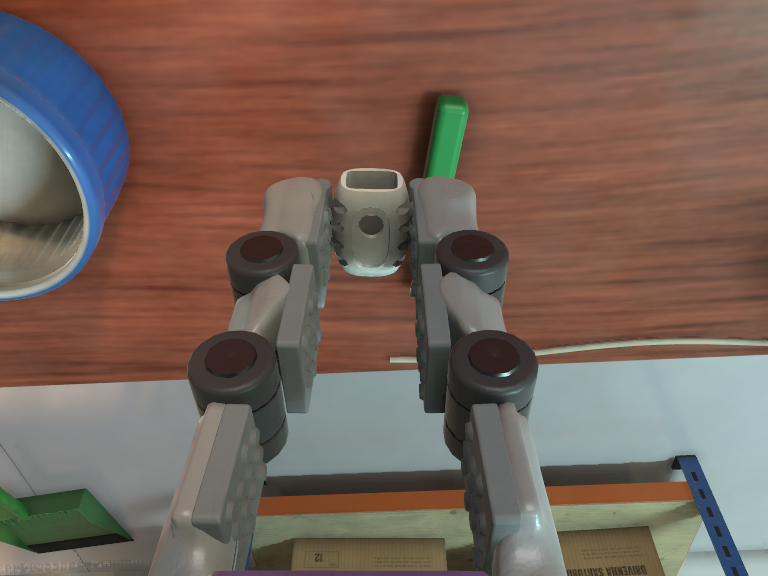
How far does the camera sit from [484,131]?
0.797 feet

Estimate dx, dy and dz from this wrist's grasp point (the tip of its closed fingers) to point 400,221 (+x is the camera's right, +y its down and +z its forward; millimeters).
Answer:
(6, -6, 2)

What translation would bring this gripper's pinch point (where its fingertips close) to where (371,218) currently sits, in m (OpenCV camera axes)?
(0.000, -0.008, 0.011)

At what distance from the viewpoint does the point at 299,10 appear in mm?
215

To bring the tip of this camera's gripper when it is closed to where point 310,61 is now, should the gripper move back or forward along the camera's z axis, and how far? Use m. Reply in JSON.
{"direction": "forward", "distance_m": 0.096}

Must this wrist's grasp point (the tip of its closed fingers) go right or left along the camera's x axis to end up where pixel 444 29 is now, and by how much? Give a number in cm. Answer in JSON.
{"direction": "right", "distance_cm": 2.3}

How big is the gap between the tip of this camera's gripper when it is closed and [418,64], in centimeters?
12.0

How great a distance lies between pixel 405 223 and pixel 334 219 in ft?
0.05

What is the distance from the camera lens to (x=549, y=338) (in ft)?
1.02

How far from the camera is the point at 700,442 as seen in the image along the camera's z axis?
128.2cm

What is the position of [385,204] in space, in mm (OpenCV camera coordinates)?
(0, -16, 129)

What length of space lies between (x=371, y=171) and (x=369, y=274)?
2.2 cm

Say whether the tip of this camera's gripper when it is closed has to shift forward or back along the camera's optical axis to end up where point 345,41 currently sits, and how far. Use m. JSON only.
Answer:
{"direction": "forward", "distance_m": 0.091}

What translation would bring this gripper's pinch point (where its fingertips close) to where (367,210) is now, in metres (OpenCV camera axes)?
(0.000, -0.008, 0.000)

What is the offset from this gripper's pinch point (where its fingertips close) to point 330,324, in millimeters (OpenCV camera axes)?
(-22, 24, 175)

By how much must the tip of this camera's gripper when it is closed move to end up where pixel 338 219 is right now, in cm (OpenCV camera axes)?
(-0.6, -0.7, 0.2)

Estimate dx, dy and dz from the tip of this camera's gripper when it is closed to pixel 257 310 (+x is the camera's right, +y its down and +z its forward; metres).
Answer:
(-0.017, 0.011, -0.025)

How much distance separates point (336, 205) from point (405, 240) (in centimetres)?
1.6

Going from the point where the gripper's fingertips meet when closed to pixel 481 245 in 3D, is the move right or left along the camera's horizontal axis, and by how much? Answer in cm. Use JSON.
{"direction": "right", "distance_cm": 2.0}

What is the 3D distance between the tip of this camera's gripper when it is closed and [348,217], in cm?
0.8
